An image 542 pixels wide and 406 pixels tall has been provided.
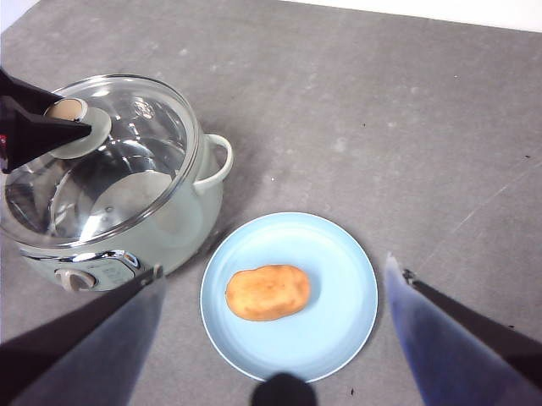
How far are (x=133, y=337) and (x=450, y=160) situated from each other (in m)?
0.520

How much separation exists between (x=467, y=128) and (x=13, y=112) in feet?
1.818

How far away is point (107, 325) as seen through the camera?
0.091m

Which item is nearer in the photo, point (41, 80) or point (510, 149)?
point (510, 149)

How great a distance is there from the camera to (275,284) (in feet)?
1.317

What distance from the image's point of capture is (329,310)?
0.435 metres

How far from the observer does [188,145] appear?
423 mm

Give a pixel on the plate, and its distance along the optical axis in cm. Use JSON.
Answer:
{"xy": [339, 263], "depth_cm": 46.2}

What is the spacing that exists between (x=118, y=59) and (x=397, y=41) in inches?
20.35

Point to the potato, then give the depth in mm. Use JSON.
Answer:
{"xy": [268, 292], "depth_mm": 399}

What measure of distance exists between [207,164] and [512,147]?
41.9 centimetres

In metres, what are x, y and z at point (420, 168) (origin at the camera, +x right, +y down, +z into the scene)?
(0.198, -0.046, 0.530)

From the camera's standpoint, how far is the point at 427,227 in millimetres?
482

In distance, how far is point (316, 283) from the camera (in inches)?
17.87

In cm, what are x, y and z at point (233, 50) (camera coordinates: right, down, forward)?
(-8.3, -28.2, 71.2)

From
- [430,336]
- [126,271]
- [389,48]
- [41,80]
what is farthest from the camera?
[41,80]

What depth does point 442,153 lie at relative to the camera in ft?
1.771

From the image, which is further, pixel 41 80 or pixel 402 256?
pixel 41 80

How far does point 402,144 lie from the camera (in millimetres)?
556
